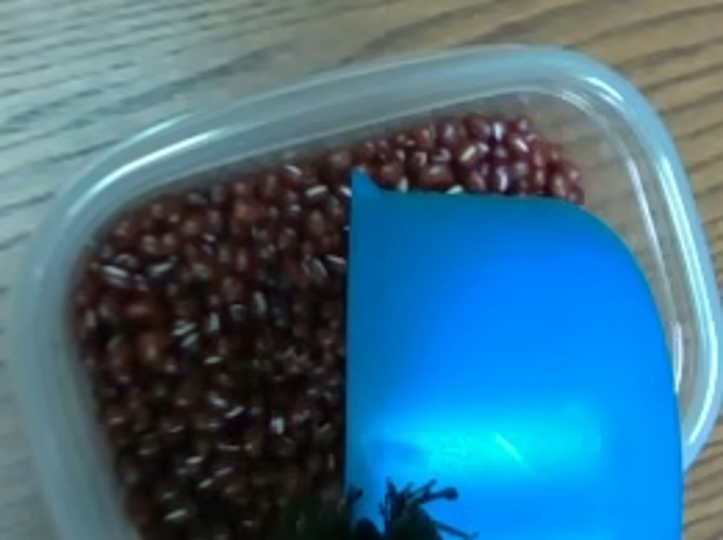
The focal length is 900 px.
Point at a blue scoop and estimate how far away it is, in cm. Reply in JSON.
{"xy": [511, 372], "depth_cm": 11.4}
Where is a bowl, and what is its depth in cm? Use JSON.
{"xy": [547, 84], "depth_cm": 21.8}
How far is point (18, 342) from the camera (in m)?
0.18
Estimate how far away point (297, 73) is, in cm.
26.8
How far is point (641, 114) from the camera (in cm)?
21.7
